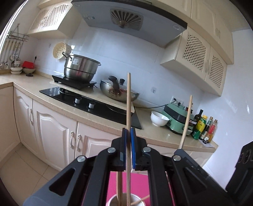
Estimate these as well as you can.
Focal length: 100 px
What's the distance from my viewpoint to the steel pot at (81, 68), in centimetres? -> 59.3 cm
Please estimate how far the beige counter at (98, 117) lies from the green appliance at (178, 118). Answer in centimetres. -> 57.3 cm
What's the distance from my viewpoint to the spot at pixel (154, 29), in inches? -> 24.0 in
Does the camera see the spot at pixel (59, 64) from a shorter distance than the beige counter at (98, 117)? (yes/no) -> No
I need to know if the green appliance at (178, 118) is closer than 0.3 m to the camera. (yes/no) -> No
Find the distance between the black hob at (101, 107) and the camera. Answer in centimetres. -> 65.4 cm
